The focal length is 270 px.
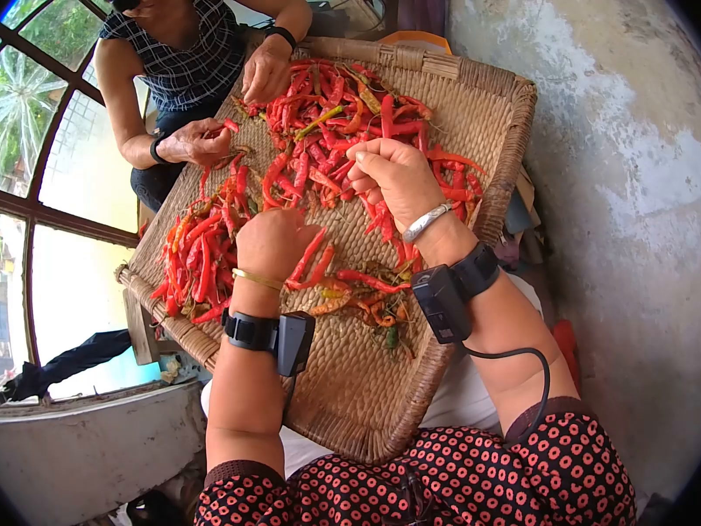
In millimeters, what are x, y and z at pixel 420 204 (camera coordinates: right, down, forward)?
(59, -49, 218)

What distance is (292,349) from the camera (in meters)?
0.262

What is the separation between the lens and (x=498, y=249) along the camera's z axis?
0.538 metres

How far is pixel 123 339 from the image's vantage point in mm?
656

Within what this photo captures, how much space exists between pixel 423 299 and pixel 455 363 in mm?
187

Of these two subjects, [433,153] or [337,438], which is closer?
[337,438]

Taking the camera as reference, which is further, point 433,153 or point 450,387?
point 433,153

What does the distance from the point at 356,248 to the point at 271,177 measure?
0.590 feet

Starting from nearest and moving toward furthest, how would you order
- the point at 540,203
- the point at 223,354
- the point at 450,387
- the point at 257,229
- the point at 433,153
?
the point at 223,354 → the point at 257,229 → the point at 450,387 → the point at 433,153 → the point at 540,203

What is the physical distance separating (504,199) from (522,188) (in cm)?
36.2

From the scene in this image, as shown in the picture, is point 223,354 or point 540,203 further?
point 540,203

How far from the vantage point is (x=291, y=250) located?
0.293 meters

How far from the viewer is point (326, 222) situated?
1.355ft

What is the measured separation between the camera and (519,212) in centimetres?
52.7

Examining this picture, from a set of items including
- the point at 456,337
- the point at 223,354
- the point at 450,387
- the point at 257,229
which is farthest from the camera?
the point at 450,387

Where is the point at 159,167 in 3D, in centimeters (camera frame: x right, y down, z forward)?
(-40.9, -20.5, 44.7)

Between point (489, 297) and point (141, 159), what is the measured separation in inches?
24.26

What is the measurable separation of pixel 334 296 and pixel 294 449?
29.0cm

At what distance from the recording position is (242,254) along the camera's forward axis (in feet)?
0.941

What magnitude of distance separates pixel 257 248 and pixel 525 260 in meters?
0.693

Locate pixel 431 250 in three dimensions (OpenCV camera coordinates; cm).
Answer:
(7.2, -1.1, 23.4)

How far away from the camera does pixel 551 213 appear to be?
531 mm

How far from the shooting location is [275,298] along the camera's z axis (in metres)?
0.274
